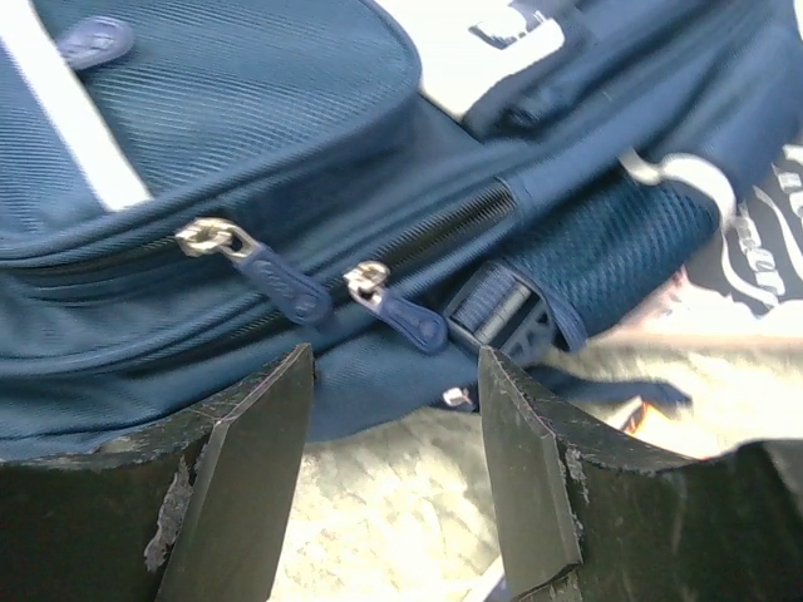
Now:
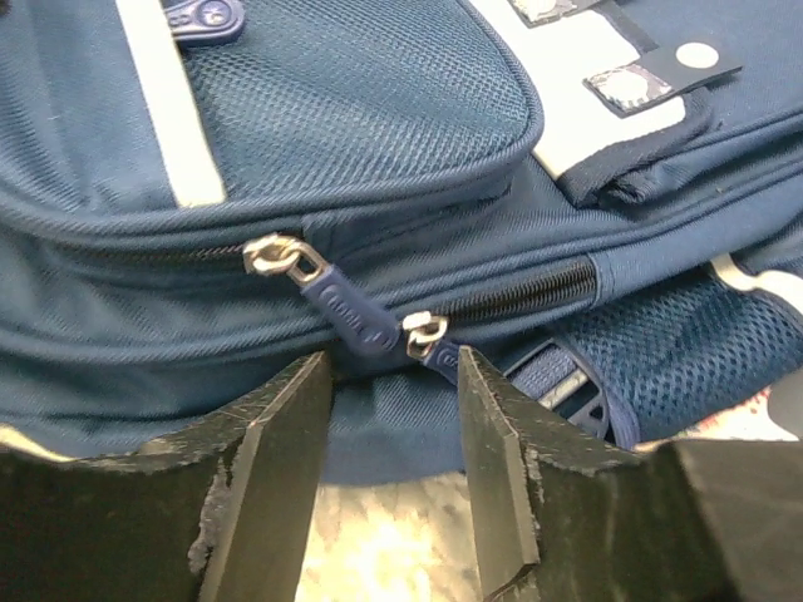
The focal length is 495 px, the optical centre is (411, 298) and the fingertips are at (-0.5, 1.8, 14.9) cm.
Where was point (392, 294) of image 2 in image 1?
[324, 253]
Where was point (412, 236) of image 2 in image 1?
[331, 197]
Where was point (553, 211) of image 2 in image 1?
[458, 147]
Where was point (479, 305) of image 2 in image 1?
[410, 244]
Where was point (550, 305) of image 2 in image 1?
[474, 230]
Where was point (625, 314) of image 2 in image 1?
[550, 223]
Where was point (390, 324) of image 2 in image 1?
[320, 290]
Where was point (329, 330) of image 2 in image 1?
[269, 302]
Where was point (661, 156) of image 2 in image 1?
[547, 78]
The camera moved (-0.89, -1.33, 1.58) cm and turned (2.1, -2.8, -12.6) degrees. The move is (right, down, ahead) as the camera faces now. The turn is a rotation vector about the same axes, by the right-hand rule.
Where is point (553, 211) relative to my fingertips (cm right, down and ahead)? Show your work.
Match in image 1: (458, 147)
Lens distortion: small
Corrected for the turn = (458, 147) rotated by (-2.1, 2.8, 12.6) degrees = (512, 182)
Disparity in x = 512 - 553 = -41 px
Pixels from centre = 512 - 411 = 101 px
Depth = (focal length * move right - pixels from centre * move ahead) / disparity = (495 * (-0.89) - 101 * 1.58) / (-41) = (-440.55 - 159.58) / (-41) = -600.13 / (-41) = 14.6 cm
Right of the camera = (x - centre x) * depth / focal length = (553 - 411) * 14.6 / 495 = 4.2 cm
Down from the camera = (y - centre y) * depth / focal length = (211 - 298) * 14.6 / 495 = -2.6 cm
Offset = (right, down, depth) - fingertips = (4.2, -2.6, 14.6) - (-0.5, 1.8, 14.9) = (4.7, -4.4, -0.3) cm
Is that point where the fingertips would close? no
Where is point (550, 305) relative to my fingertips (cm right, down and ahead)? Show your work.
Match in image 1: (474, 230)
Lens distortion: small
Corrected for the turn = (474, 230) rotated by (-2.1, 2.8, 12.6) degrees = (510, 266)
Disparity in x = 510 - 550 = -40 px
Pixels from centre = 510 - 411 = 99 px
Depth = (focal length * move right - pixels from centre * move ahead) / disparity = (495 * (-0.89) - 99 * 1.58) / (-40) = (-440.55 - 156.42) / (-40) = -596.97 / (-40) = 14.9 cm
Right of the camera = (x - centre x) * depth / focal length = (550 - 411) * 14.9 / 495 = 4.2 cm
Down from the camera = (y - centre y) * depth / focal length = (305 - 298) * 14.9 / 495 = 0.2 cm
Offset = (right, down, depth) - fingertips = (4.2, 0.2, 14.9) - (-0.5, 1.8, 14.9) = (4.7, -1.6, 0.0) cm
Is that point where the fingertips would close? maybe
